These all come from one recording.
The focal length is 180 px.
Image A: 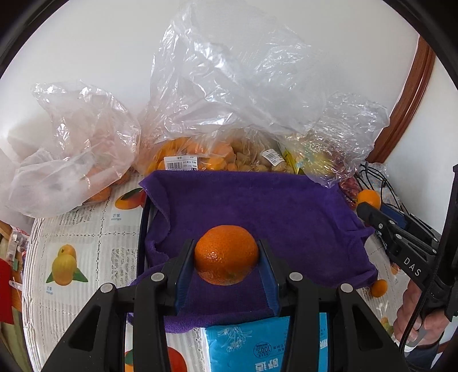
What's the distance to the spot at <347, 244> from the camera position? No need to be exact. About 24 centimetres
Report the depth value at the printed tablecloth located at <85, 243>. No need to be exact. About 19 centimetres
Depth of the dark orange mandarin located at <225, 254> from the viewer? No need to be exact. About 10 centimetres
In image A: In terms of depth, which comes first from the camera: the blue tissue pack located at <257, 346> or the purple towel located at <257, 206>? The blue tissue pack
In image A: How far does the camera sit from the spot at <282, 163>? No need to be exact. About 30 centimetres
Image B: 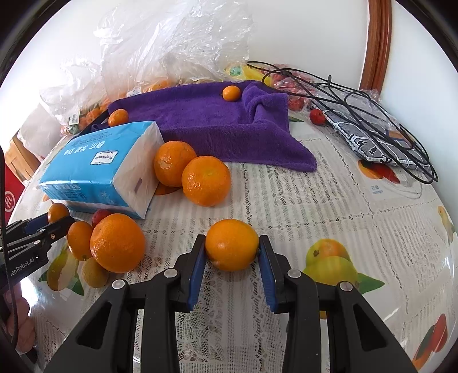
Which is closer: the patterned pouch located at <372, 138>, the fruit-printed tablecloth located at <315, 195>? The fruit-printed tablecloth
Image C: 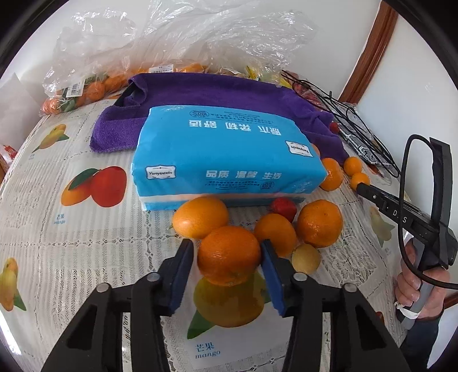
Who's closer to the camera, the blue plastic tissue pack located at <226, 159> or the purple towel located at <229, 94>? The blue plastic tissue pack
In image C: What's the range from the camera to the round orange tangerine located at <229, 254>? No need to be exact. About 10 centimetres
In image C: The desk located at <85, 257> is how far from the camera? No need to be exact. About 10 centimetres
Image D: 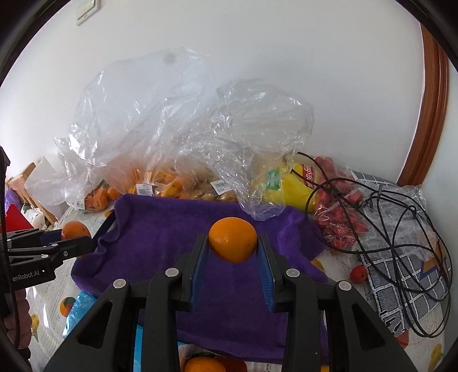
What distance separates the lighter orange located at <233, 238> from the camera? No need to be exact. About 11 centimetres
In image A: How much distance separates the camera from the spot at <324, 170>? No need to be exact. About 23 centimetres
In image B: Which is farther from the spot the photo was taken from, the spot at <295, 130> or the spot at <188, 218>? The spot at <295, 130>
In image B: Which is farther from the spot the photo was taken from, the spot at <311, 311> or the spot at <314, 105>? The spot at <314, 105>
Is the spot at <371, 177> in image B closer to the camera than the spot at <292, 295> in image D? No
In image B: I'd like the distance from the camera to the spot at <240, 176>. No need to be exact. About 17 centimetres
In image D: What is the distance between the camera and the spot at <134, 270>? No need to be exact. About 22 centimetres
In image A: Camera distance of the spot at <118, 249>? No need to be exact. About 20 centimetres
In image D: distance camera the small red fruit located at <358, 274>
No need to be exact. About 18 centimetres
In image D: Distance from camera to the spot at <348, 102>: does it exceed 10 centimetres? Yes
